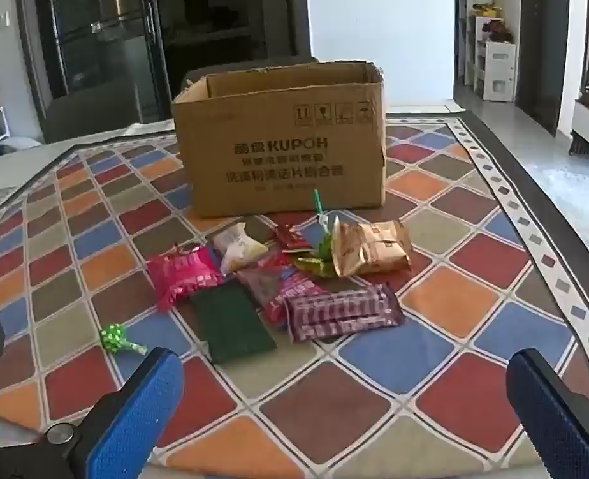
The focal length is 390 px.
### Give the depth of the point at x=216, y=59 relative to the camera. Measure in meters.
3.007 m

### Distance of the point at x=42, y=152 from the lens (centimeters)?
95.1 cm

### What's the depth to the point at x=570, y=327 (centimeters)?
26.1 cm

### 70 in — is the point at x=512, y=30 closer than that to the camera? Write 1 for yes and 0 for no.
0

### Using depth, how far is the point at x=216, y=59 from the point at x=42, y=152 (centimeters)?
240.3 cm

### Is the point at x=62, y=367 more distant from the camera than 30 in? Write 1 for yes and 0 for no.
0

